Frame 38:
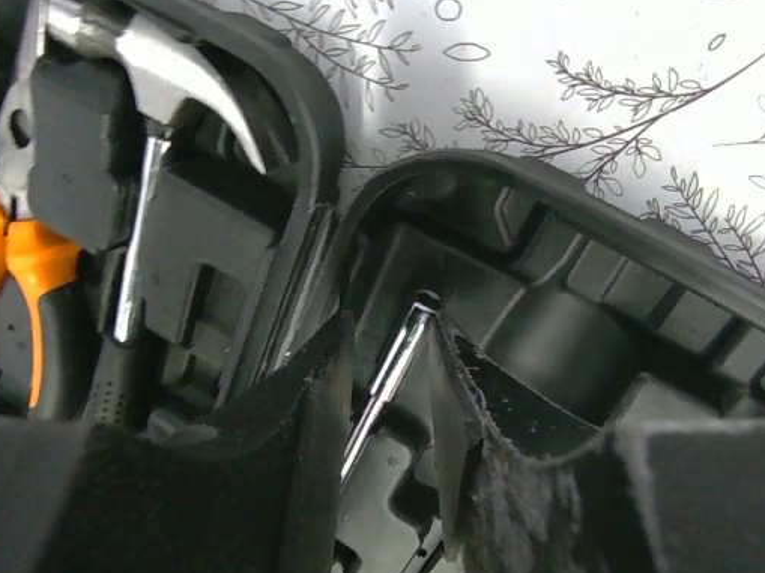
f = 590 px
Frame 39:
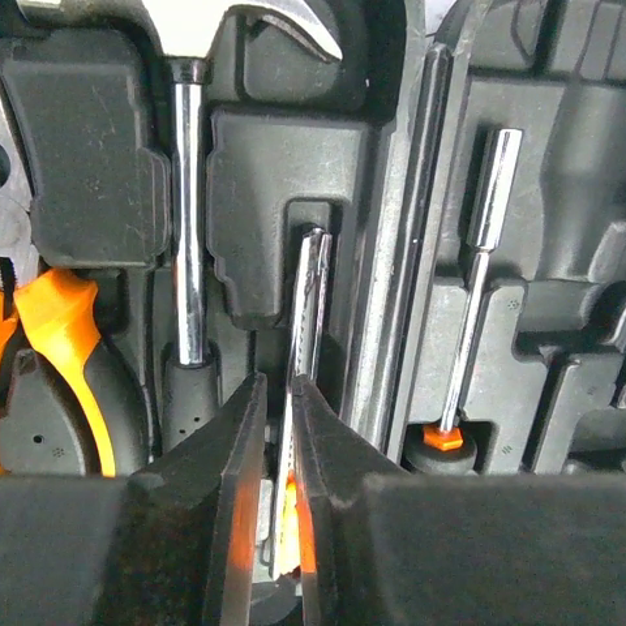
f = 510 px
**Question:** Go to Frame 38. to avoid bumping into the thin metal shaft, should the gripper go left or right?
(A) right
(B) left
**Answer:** (A) right

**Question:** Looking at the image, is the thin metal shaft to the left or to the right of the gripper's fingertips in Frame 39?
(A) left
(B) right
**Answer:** (A) left

